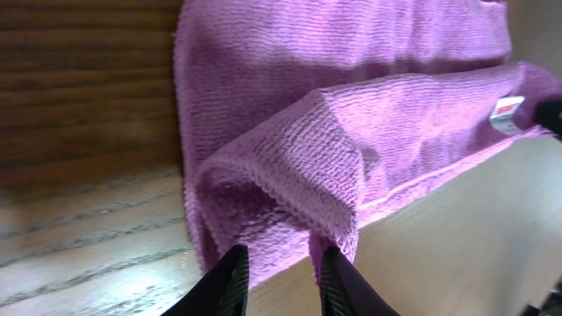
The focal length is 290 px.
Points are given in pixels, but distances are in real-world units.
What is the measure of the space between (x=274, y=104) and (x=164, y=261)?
85 mm

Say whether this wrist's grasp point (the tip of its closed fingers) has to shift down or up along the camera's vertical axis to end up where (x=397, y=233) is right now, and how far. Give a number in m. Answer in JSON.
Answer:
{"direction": "down", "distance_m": 0.025}

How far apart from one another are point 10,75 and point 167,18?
0.051 m

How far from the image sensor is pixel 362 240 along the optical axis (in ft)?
0.651

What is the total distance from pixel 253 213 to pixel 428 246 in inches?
8.27

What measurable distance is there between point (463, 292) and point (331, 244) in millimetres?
324

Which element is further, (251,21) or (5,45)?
(251,21)

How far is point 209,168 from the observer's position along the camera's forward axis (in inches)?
4.26

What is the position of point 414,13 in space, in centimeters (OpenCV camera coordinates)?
(8.2, -9.1, 17.7)

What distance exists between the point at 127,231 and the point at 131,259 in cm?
1.2

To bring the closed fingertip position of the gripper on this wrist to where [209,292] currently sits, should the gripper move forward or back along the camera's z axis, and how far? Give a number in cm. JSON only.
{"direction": "back", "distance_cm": 3.3}

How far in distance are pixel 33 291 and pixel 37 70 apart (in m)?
0.075

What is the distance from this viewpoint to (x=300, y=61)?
0.450 feet

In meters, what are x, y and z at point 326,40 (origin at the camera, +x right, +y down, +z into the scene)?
(0.021, -0.059, 0.143)

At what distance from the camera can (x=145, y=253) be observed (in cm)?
11.7

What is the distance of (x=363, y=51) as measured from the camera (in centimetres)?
15.8

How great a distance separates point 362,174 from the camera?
4.84 inches

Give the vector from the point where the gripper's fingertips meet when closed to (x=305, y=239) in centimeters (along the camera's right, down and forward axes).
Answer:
(1.0, 0.0, 2.3)

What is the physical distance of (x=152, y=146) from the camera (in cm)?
11.0

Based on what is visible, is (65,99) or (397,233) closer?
(65,99)

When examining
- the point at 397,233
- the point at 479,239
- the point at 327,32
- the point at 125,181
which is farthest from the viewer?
the point at 479,239

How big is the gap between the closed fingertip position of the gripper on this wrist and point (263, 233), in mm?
16

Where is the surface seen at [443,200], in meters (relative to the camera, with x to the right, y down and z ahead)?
(0.143, 0.038, 0.254)

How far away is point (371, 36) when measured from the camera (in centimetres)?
15.9

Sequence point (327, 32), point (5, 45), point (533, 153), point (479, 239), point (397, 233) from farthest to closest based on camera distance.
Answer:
point (533, 153)
point (479, 239)
point (397, 233)
point (327, 32)
point (5, 45)

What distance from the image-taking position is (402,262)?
23.5cm

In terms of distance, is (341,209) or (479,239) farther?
(479,239)
